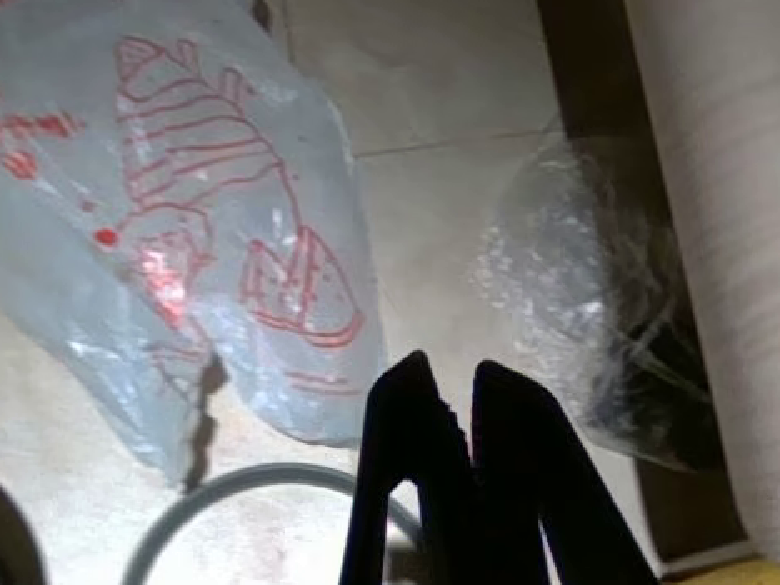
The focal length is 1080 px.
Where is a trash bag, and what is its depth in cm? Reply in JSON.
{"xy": [79, 105], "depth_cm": 76.0}
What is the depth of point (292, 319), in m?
0.761
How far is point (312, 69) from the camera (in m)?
0.879
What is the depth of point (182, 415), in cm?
74.1
